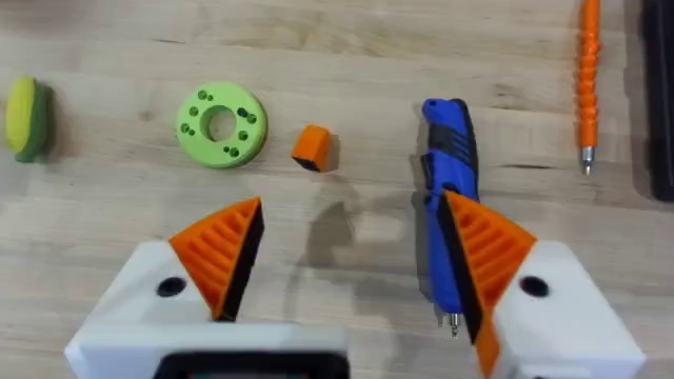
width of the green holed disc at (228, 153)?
Best guess: 91 millimeters.
